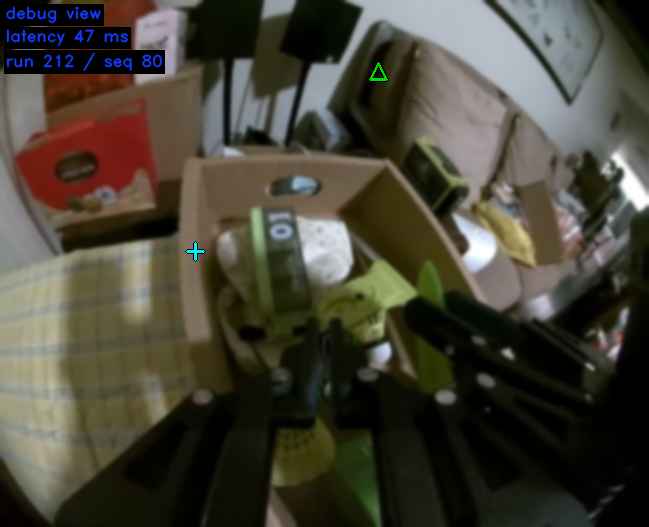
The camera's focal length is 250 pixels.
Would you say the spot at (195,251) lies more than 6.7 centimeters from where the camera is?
yep
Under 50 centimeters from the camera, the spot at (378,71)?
nope
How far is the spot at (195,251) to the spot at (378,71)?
89.2 centimeters
